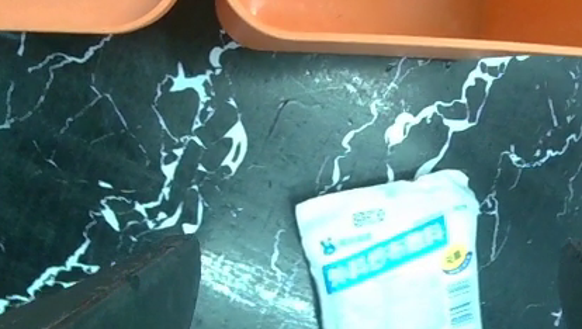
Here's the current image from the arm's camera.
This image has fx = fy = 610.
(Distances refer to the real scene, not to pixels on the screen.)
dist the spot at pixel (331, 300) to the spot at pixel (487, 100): 14.2 centimetres.
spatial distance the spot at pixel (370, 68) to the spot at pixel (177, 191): 11.9 centimetres.
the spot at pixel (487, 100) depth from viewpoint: 33.7 centimetres.
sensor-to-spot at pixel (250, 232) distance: 32.5 centimetres.
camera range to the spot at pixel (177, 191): 31.8 centimetres.
